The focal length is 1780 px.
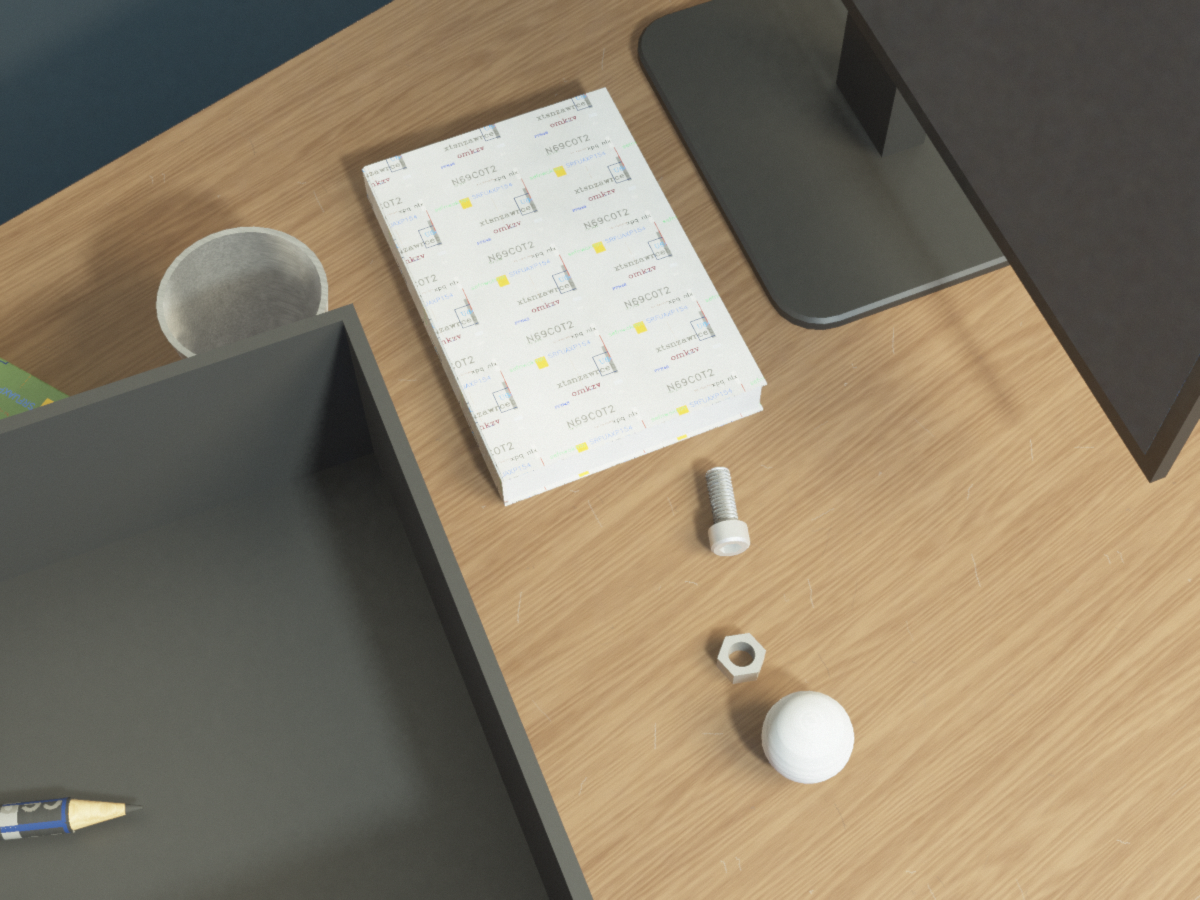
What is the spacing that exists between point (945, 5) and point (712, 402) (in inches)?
8.27

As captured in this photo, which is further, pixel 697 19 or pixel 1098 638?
pixel 697 19

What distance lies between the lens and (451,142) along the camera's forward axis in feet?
3.045

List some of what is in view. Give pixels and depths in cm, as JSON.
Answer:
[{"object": "bolt", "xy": [725, 516], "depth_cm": 83.4}, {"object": "ball", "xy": [807, 737], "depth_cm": 75.6}]

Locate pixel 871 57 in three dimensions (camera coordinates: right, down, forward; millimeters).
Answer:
(139, -200, 909)

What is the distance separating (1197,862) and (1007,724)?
9.8 centimetres

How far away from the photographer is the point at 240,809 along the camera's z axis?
77.8 centimetres

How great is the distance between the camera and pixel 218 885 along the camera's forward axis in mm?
762

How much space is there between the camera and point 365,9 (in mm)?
1516

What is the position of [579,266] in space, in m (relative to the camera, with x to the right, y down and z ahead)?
(-0.010, -0.092, 0.890)

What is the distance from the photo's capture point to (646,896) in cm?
76.2

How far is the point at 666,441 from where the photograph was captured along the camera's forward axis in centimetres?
86.9

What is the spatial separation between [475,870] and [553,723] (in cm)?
7.5

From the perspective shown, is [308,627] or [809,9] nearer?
[308,627]

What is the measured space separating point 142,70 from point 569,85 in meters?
0.549

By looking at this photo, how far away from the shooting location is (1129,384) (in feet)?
2.454

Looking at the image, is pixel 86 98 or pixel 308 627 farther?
pixel 86 98

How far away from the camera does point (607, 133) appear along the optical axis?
0.931 m
